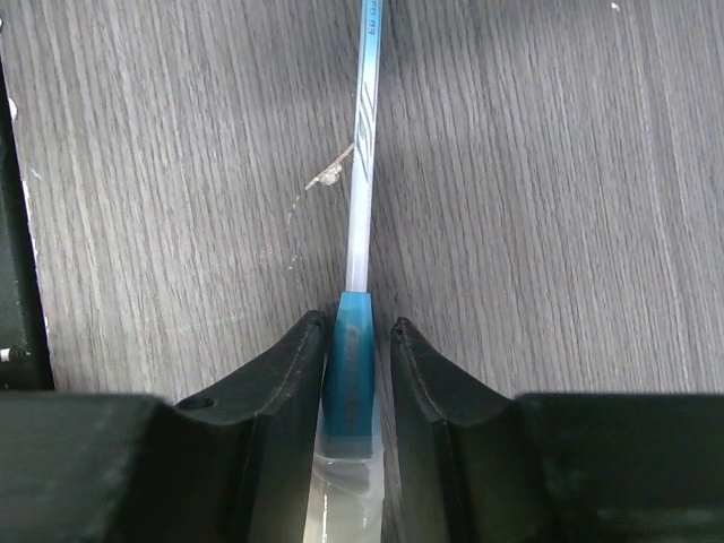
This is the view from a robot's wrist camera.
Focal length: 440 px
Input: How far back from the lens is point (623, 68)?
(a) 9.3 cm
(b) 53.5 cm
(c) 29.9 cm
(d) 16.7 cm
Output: d
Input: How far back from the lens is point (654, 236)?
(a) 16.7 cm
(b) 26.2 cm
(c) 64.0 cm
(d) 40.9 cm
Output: a
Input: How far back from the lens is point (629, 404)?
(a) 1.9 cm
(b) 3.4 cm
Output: b
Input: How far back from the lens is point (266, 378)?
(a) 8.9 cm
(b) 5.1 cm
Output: a
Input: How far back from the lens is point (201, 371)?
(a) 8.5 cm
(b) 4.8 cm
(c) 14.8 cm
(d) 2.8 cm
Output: c
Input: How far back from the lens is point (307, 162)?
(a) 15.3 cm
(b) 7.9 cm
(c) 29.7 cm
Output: a
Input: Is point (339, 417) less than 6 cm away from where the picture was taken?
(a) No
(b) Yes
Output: a
